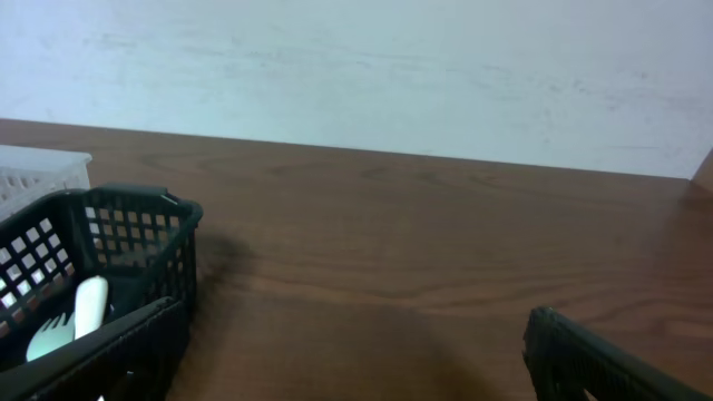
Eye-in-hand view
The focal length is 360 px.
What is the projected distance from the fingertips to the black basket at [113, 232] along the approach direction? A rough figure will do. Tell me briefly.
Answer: The black basket at [113, 232] is 8 inches ahead.
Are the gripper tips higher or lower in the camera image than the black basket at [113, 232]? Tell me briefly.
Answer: In the camera image, the gripper tips appear lower than the black basket at [113, 232].
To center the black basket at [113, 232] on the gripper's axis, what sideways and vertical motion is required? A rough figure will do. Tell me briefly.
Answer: It's 8 inches left and 3 inches down.
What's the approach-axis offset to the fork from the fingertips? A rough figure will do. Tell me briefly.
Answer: 5 inches or so.
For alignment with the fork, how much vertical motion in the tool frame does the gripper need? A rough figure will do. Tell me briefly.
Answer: About 5 inches down.
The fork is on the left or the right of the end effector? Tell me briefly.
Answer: It's left for the fork.
